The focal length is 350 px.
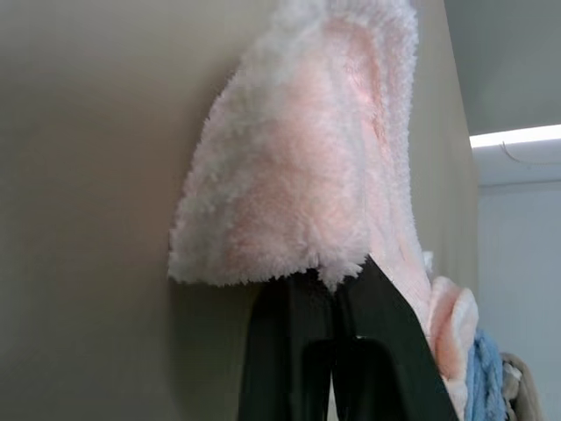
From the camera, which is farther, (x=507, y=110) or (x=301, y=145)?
(x=507, y=110)

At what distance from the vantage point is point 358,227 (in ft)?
0.21

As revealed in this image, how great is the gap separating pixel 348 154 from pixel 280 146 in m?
0.01

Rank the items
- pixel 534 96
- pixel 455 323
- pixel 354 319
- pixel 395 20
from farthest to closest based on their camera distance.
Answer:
pixel 534 96 → pixel 455 323 → pixel 395 20 → pixel 354 319

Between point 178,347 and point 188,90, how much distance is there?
5.3cm

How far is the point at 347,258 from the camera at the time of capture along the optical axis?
0.208 ft

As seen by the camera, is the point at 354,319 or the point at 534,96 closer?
the point at 354,319

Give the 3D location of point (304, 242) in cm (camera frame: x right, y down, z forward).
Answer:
(0.4, 0.5, 6.2)

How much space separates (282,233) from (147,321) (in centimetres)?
3.2

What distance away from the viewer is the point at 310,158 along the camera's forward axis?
62mm

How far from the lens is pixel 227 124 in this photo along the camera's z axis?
0.214 feet

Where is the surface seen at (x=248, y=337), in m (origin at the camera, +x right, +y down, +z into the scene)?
(-0.006, 0.022, 0.061)

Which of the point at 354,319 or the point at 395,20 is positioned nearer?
the point at 354,319

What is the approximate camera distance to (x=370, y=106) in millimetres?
115

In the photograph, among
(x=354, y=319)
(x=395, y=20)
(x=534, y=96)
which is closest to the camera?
(x=354, y=319)

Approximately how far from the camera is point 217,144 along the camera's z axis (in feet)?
0.22

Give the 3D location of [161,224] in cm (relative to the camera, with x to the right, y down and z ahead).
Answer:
(-2.3, 0.2, 6.8)

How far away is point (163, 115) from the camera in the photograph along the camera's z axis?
0.221ft

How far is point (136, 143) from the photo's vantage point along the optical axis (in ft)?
0.21

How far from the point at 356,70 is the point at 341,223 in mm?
59

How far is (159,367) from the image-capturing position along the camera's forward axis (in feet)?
0.22
